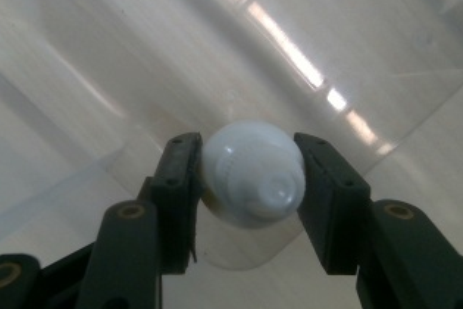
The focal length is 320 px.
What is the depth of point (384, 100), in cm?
15.1
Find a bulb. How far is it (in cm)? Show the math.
Location: (253, 174)
Edges: (252, 121), (252, 227)
Size in pixels = 227 - 121 = 106 px
Real size ≈ 2.9 cm
Distance from the camera = focal length · real size / size in pixels = 320 · 2.9 / 106 = 8.8 cm
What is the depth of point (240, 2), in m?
0.145
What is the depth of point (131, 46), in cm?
14.9
